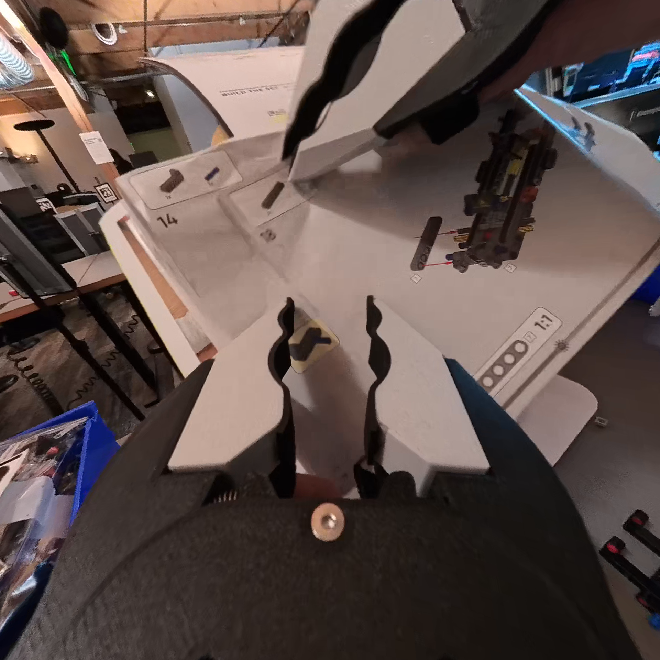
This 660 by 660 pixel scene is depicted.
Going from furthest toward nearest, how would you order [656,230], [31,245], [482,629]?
[31,245] → [656,230] → [482,629]

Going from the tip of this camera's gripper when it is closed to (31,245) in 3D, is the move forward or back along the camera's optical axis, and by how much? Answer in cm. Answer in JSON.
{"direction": "forward", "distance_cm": 75.9}

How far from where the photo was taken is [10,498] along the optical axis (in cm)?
19.9

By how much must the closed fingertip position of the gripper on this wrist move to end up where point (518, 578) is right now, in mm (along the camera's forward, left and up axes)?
(-109, -29, -54)

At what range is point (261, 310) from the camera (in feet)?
0.485

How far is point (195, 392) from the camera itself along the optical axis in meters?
0.080

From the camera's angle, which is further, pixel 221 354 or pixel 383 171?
pixel 383 171

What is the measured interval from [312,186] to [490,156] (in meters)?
0.106

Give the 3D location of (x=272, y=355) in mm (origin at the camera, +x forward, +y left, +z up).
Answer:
(95, 20, -9)

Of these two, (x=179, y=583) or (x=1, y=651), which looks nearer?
(x=179, y=583)

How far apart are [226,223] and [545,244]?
0.175 meters

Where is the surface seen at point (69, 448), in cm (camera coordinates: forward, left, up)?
(26.8, 25.2, -11.5)

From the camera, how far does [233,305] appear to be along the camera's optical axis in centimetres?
14.5

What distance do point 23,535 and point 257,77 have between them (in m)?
0.365

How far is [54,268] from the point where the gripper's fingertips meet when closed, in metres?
1.268

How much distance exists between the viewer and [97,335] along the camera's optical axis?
8.451ft

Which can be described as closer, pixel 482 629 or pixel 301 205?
pixel 482 629

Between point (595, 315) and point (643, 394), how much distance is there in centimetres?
28.1

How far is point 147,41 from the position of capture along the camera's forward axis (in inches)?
193.13

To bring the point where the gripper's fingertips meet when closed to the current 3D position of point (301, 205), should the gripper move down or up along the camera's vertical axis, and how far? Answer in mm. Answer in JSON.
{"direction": "up", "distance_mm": 58}

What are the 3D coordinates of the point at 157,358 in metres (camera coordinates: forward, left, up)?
(2.029, 1.266, -0.208)

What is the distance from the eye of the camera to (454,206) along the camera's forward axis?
0.162 metres

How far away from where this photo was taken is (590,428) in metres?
0.287

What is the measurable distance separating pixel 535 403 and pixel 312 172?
34.3cm

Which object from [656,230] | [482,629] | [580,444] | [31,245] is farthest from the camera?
[31,245]

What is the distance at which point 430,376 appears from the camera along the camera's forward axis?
0.086 meters
